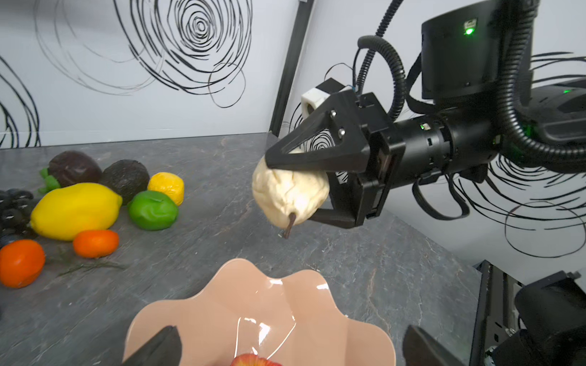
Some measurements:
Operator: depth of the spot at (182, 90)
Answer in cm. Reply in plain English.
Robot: Roughly 62.4 cm from the viewpoint.
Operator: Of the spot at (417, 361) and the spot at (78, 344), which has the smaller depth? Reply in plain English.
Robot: That would be the spot at (417, 361).
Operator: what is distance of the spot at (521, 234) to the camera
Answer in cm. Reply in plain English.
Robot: Roughly 52.2 cm.
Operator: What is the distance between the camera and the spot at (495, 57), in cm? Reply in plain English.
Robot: Maybe 18.7 cm.
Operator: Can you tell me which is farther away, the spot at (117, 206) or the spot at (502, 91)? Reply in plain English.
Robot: The spot at (117, 206).
